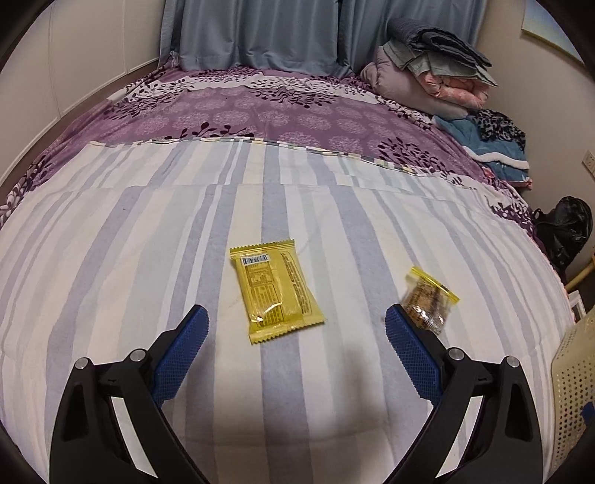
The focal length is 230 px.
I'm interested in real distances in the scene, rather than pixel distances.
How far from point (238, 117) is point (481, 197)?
2.415 feet

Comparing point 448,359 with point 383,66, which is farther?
point 383,66

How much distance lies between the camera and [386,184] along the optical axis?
0.428m

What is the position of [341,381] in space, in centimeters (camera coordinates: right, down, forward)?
(3.2, 9.3, 13.3)

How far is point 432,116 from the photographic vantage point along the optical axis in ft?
3.011

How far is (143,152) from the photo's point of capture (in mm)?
368

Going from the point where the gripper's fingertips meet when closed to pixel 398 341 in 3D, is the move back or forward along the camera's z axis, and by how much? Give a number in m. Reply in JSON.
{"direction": "back", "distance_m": 0.038}

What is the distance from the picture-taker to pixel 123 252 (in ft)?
0.579

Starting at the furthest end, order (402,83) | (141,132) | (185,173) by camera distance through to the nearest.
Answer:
(402,83) → (141,132) → (185,173)

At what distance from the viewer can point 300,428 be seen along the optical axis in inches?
4.29

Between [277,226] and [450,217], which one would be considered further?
[450,217]

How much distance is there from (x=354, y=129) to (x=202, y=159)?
0.443 metres

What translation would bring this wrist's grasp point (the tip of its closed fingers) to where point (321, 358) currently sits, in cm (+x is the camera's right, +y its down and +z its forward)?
(1.8, 4.4, 1.3)

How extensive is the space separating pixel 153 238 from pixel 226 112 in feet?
1.632

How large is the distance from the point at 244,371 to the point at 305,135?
51.6 centimetres

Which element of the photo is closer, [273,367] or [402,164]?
[273,367]

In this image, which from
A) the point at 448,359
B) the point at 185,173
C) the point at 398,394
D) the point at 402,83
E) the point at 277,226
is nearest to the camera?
the point at 448,359

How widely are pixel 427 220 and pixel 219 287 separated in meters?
0.271

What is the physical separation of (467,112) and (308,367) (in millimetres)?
1388

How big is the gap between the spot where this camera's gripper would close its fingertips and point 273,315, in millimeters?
31

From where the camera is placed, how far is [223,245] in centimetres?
20.3

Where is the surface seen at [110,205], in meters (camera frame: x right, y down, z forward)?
(-0.235, -0.049, 0.219)

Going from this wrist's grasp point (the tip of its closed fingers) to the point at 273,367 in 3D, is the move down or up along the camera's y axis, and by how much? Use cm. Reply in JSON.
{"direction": "down", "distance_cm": 4.7}

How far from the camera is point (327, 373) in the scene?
13.6 centimetres

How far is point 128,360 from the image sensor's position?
5.9 cm

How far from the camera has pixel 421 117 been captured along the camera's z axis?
856 millimetres

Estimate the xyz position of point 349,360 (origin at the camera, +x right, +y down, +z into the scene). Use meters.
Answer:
(0.039, 0.082, 0.144)
